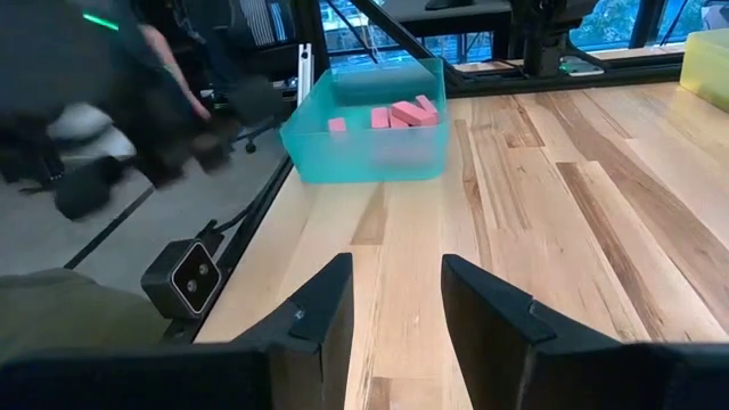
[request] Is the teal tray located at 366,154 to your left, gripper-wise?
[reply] Yes
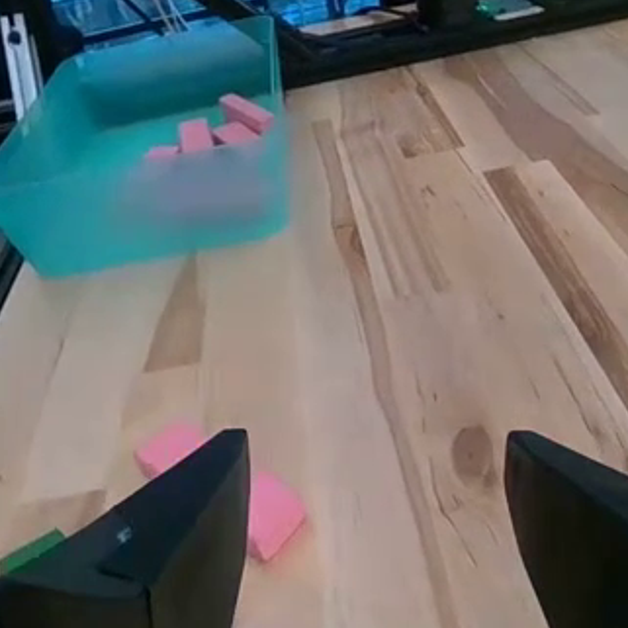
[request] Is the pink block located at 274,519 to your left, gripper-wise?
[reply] Yes
